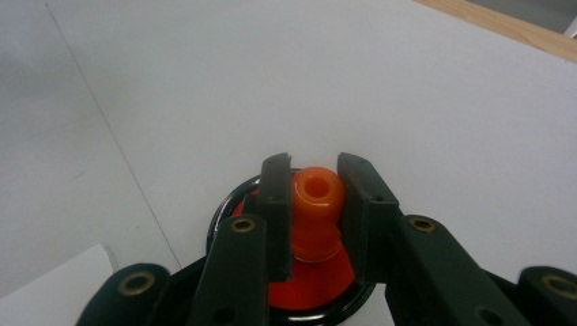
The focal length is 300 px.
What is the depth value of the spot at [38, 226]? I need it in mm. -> The depth is 133mm.
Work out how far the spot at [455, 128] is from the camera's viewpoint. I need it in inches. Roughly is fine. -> The depth is 7in.
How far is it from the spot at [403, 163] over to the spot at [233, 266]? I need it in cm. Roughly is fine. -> Best guess: 13cm.
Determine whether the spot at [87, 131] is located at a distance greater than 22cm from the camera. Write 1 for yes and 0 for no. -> 0
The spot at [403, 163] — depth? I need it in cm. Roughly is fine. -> Estimated at 16cm.
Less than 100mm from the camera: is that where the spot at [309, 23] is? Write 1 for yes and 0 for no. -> 0
